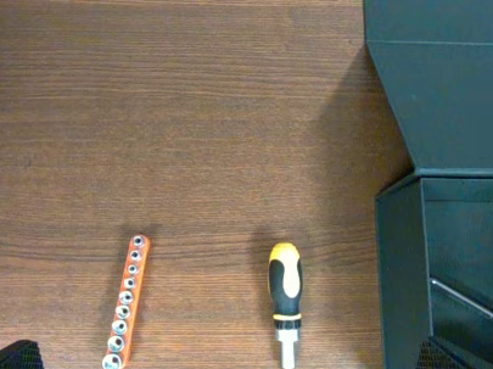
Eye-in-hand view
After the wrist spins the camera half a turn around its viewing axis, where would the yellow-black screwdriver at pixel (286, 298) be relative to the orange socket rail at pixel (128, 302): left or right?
left
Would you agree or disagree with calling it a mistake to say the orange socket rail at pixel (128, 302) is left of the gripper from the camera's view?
disagree
